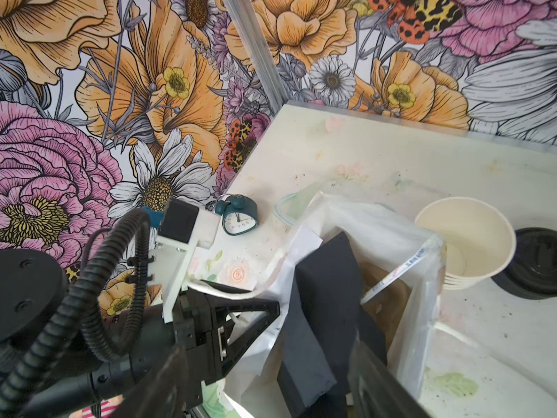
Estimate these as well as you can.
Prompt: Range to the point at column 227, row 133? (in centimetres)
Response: I'd say 67.2 centimetres.

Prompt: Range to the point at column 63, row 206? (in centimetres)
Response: I'd say 43.0 centimetres.

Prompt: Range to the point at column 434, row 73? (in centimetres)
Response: I'd say 44.8 centimetres.

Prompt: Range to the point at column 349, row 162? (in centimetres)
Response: I'd say 55.9 centimetres.

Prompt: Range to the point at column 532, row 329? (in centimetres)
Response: I'd say 33.6 centimetres.

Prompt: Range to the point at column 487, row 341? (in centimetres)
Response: I'd say 34.5 centimetres.

